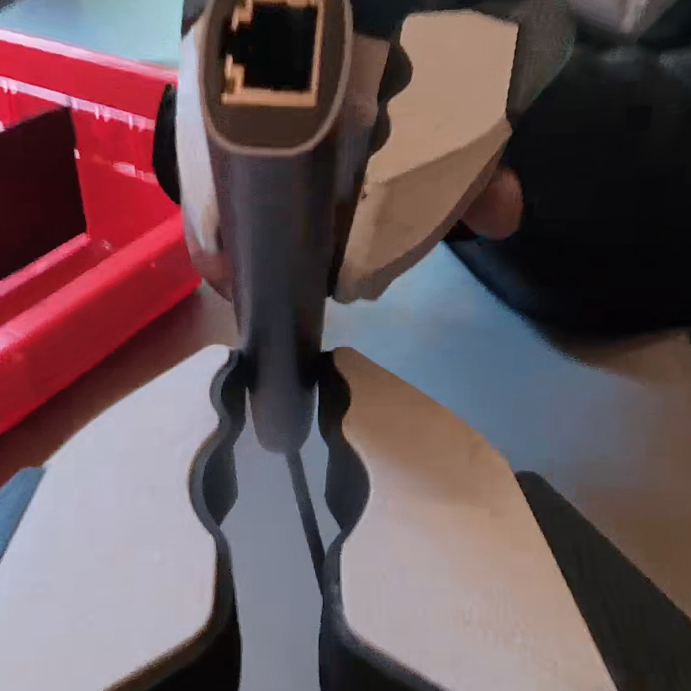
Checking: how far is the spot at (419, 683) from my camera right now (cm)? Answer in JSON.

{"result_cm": 6.5}

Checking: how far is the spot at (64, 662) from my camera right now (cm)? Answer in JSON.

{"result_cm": 6.3}

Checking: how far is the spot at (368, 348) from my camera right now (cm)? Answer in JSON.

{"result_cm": 33.8}

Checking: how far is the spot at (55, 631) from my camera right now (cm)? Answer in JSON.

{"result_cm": 6.6}

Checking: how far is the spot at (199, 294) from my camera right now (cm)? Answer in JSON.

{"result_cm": 36.3}

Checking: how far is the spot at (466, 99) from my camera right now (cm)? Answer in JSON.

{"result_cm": 15.0}

